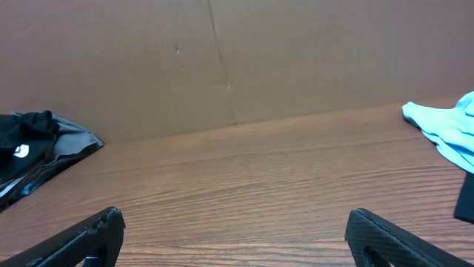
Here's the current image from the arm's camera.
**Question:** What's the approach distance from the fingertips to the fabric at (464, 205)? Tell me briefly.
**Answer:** 154 millimetres.

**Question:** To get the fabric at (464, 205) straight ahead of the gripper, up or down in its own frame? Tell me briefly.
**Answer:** Shift down.

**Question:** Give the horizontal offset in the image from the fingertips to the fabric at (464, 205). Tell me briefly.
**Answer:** 274 millimetres right, approximately.

